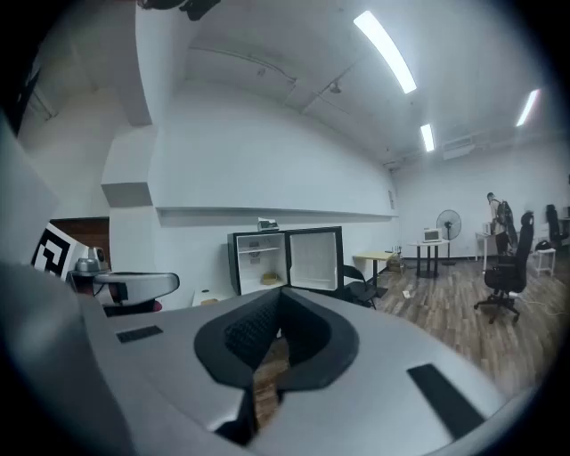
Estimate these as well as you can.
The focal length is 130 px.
Q: Depth check: which is nearer the camera, the point at (363, 223) or the point at (218, 213)?
(A) the point at (218, 213)
(B) the point at (363, 223)
A: (A)
Q: Give me the depth of the point at (220, 248).
(A) 0.1 m
(B) 0.6 m
(C) 0.3 m
(D) 1.2 m
A: (D)
Q: So how far away from us is the point at (335, 103) in this picture?
(A) 3.1 m
(B) 1.5 m
(C) 0.8 m
(D) 6.3 m
A: (B)
Q: Please compute the straight-line distance between the point at (355, 126) and the point at (218, 213).
(A) 2.8 m
(B) 1.7 m
A: (A)
Q: I want to know how far the point at (272, 215) is from the camera.
(A) 0.5 m
(B) 0.9 m
(C) 1.5 m
A: (C)
Q: Compute the norm of the vector from the point at (220, 248) to the point at (272, 215).
(A) 0.4 m
(B) 0.6 m
(C) 0.3 m
(D) 0.2 m
A: (B)
Q: Straight-line distance, the point at (335, 103) to the point at (271, 259)?
(A) 3.4 m
(B) 1.6 m
(C) 2.3 m
(D) 1.1 m
A: (C)
Q: Now determine: the point at (355, 126) or the point at (271, 259), which is farther from the camera?
(A) the point at (271, 259)
(B) the point at (355, 126)
A: (B)
